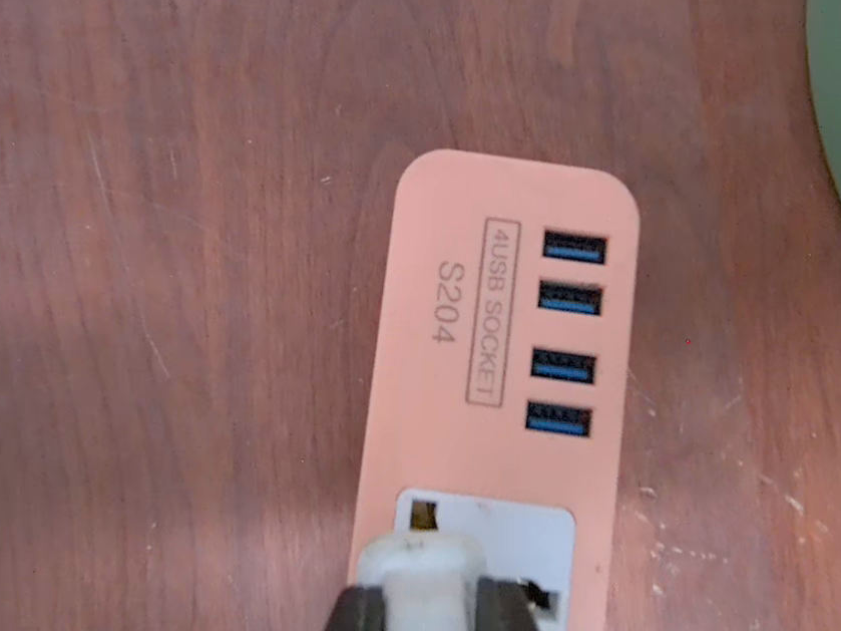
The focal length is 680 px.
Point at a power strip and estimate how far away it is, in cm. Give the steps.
Position in the image: (496, 414)
Endpoints: (367, 429), (620, 453)
Span in pixels = sqrt((620 - 367)^2 + (453 - 429)^2) = 254 px
Real span: about 6.1 cm
Depth = focal length * real span / span in pixels = 680 * 6.1 / 254 = 16.3 cm
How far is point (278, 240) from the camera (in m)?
0.17
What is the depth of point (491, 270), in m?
0.17
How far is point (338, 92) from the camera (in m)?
0.17
